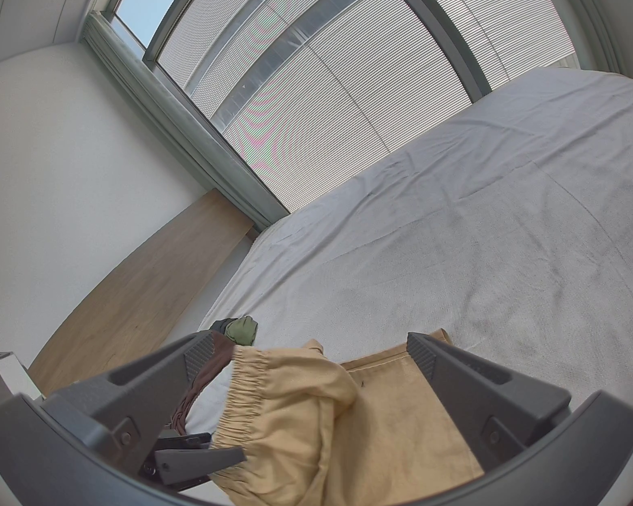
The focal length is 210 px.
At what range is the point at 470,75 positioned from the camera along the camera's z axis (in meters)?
0.639

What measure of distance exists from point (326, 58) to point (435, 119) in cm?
66.5

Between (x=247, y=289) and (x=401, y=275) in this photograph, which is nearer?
(x=401, y=275)

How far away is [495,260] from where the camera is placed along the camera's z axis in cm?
26.3

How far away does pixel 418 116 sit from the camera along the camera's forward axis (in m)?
0.903

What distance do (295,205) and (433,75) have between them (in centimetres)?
114.2

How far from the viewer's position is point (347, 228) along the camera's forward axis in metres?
0.671

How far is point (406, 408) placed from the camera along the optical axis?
0.216m

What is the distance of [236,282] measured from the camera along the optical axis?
1029mm

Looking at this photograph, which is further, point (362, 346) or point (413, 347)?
point (362, 346)

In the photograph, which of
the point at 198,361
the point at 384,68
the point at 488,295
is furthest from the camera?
the point at 384,68

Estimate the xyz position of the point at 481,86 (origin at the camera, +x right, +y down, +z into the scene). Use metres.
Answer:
(0.798, -0.756, 0.647)

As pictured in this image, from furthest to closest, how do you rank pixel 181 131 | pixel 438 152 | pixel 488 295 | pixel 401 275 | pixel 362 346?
pixel 181 131 > pixel 438 152 > pixel 401 275 > pixel 362 346 > pixel 488 295

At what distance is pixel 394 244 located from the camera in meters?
0.462

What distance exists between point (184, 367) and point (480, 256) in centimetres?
38.3

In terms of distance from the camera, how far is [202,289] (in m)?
1.040

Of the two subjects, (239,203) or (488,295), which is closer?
(488,295)

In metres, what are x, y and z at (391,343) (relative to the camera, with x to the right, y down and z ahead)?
(0.114, 0.140, 0.303)

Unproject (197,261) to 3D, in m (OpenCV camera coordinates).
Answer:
(-0.669, 0.059, 1.085)

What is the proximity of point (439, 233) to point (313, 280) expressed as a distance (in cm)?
34.3

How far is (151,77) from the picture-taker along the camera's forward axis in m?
0.849

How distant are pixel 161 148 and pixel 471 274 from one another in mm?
1778

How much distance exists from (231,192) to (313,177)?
567 millimetres
